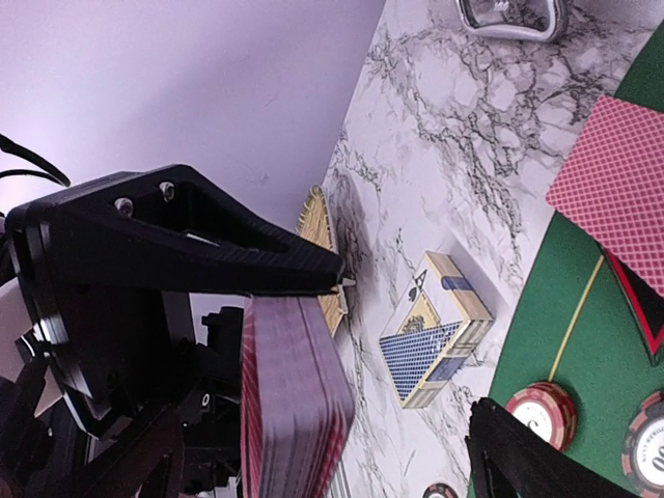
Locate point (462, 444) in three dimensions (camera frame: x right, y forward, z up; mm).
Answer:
(87, 189, -124)

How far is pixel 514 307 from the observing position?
17.5cm

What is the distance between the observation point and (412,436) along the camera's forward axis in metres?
0.237

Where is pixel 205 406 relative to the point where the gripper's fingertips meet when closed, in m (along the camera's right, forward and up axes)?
(-0.054, 0.052, -0.021)

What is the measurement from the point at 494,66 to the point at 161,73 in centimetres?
43.4

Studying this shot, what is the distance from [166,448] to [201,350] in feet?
0.273

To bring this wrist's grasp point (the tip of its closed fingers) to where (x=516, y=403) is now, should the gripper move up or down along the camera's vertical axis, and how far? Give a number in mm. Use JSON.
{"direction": "down", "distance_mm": 25}

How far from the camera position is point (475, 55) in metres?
0.225

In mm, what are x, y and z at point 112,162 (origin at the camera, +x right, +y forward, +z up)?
(-341, 499, 136)

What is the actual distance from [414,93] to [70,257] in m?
0.311

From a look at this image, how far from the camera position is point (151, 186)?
0.104m

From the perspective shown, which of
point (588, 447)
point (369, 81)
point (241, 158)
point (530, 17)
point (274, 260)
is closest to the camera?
point (274, 260)

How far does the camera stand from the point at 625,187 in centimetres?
10.9

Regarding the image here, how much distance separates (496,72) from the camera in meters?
0.203

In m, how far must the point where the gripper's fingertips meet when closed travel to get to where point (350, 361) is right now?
0.278

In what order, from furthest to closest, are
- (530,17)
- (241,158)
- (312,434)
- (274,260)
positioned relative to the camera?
(241,158), (530,17), (274,260), (312,434)

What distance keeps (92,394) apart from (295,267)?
0.278 feet

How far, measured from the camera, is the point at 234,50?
436 millimetres

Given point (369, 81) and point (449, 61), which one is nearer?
point (449, 61)

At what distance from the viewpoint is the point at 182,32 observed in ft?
1.323

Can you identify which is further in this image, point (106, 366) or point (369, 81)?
point (369, 81)

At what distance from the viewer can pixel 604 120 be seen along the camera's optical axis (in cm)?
12.3

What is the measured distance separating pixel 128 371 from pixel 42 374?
3.6 centimetres

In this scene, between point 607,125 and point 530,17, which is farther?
point 530,17

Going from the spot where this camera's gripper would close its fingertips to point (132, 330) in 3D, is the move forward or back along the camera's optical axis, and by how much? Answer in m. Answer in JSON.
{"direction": "forward", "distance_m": 0.025}

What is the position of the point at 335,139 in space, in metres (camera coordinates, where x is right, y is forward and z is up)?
(0.019, 0.549, 0.169)

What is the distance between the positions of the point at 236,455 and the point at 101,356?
0.059 meters
